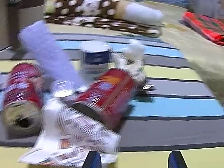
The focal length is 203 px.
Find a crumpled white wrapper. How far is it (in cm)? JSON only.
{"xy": [72, 136], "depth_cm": 18.3}
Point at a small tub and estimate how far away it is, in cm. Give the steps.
Pixel: (95, 60)
Edges: (80, 61), (109, 61)
Apparent size = 109 - 80 = 29 px
Physical size ≈ 4.1 cm
Depth = focal length · physical size / apparent size = 203 · 4.1 / 29 = 28.7 cm
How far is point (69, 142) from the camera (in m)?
0.185
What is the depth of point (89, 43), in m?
0.286
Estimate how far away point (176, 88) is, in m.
0.338
